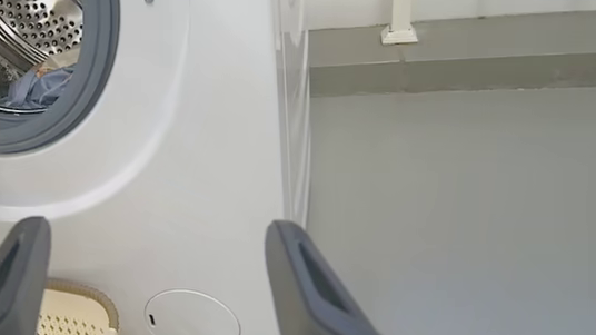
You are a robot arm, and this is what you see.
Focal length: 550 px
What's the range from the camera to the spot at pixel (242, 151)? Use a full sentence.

The spot at pixel (242, 151) sits 45.1 cm from the camera.

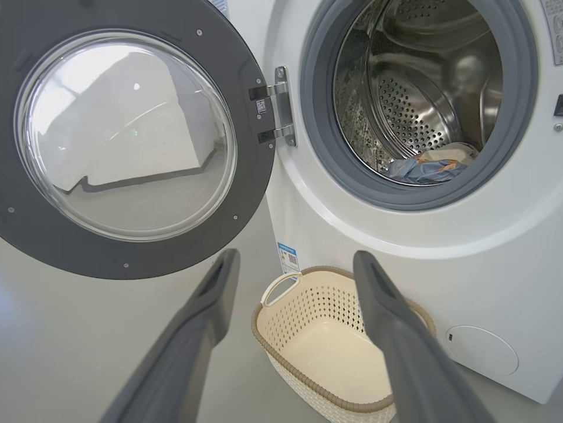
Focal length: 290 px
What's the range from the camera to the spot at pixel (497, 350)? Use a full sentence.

The spot at pixel (497, 350) sits 40.0 cm from the camera.

